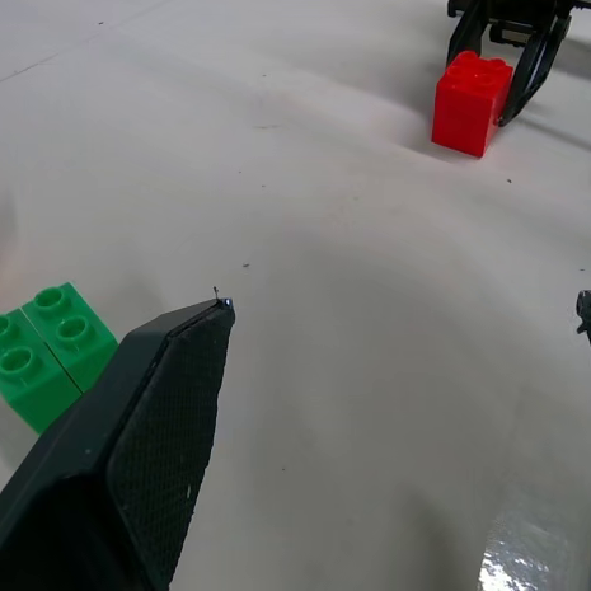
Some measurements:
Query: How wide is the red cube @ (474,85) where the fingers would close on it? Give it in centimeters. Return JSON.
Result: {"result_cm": 3.6}
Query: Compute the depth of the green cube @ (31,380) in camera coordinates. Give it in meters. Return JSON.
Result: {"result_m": 0.139}
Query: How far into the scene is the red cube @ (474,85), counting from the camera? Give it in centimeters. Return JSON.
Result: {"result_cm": 25.4}
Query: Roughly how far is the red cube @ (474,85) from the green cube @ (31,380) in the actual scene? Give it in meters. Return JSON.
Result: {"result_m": 0.229}
